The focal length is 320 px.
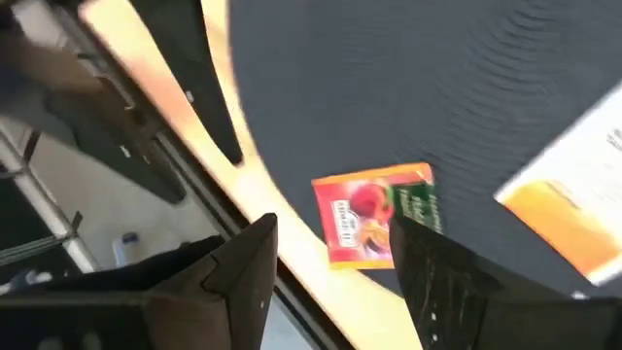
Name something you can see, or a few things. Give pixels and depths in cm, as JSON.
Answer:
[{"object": "red-orange sachet", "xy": [374, 226], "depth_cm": 20.7}]

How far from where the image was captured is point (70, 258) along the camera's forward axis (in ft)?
5.897

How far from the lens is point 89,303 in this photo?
0.109 ft

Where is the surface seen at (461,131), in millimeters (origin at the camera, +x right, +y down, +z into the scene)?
(84, -24, 175)

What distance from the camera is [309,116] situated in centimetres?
21.2

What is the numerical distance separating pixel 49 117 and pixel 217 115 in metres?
0.049

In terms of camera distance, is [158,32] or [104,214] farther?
[104,214]

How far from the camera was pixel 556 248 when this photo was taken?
6.50 inches

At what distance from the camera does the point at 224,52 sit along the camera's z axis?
234mm

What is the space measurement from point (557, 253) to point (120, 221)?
186.5 centimetres

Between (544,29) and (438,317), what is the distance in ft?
0.505

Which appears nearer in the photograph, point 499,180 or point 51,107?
point 51,107

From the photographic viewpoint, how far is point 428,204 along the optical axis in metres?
0.189

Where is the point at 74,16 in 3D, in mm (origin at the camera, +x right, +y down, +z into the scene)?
(-227, -152, 300)

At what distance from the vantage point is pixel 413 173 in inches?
7.48

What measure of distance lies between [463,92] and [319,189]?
0.106 meters

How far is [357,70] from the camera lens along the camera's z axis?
194 mm

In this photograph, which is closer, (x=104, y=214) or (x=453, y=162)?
(x=453, y=162)
